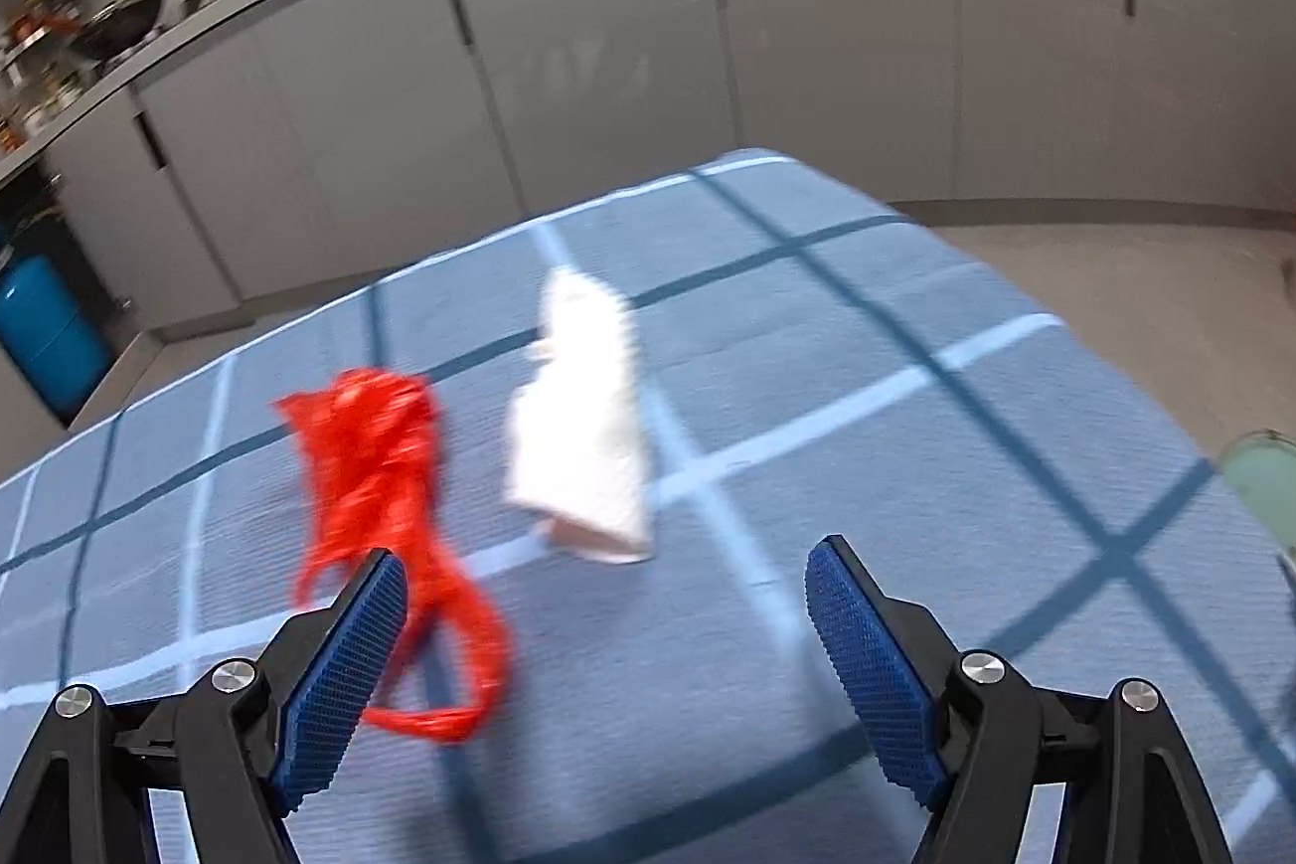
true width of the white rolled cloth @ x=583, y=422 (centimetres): 4.5
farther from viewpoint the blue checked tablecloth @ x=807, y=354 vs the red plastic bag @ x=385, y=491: blue checked tablecloth
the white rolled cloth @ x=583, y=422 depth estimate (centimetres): 19.3
